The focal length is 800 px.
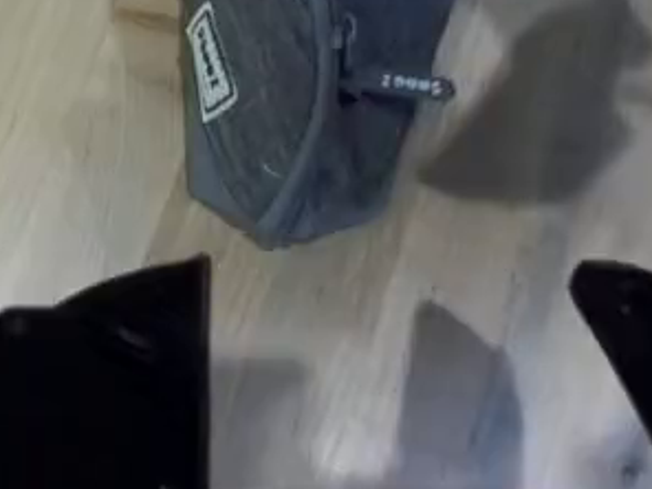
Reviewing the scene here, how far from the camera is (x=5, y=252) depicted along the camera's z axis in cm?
28.1

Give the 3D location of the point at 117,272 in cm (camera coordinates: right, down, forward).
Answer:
(-7.7, 1.0, 29.0)

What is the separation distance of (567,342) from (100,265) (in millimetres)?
183

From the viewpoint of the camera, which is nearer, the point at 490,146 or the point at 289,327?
the point at 289,327

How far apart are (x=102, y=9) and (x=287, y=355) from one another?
153mm

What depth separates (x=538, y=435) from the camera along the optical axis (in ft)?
1.049

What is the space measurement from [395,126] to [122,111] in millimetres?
104

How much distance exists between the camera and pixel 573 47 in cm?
35.6

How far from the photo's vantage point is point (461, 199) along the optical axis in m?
0.330

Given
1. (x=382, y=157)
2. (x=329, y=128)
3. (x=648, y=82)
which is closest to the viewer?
(x=329, y=128)

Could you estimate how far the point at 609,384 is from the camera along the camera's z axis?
331 millimetres

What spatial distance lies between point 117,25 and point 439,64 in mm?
133

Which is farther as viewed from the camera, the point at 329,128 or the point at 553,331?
the point at 553,331

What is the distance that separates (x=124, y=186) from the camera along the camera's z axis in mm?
296

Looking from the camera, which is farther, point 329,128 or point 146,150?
point 146,150

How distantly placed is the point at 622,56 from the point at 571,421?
0.156m

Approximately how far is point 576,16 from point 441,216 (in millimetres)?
111

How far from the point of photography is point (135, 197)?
0.297 meters

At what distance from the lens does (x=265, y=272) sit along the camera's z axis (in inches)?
11.98

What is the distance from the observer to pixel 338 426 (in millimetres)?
301

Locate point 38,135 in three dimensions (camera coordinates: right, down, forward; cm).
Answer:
(-10.9, -4.1, 29.1)

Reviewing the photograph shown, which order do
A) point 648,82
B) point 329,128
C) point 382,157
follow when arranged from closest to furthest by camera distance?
point 329,128 < point 382,157 < point 648,82

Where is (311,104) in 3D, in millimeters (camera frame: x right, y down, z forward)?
(-5, -43, 248)
